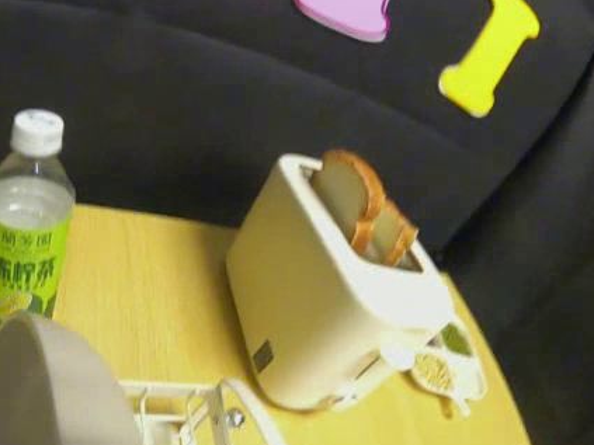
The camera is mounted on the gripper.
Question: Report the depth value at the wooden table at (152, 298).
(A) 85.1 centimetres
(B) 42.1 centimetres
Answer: B

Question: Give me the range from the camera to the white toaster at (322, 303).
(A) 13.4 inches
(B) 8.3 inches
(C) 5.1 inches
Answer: A

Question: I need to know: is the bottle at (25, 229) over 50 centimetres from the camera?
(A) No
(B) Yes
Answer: A

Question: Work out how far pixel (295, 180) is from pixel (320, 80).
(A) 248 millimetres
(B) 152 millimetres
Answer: A

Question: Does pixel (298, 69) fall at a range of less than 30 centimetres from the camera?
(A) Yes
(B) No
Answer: B

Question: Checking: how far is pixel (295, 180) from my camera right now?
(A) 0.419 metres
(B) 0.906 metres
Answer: A

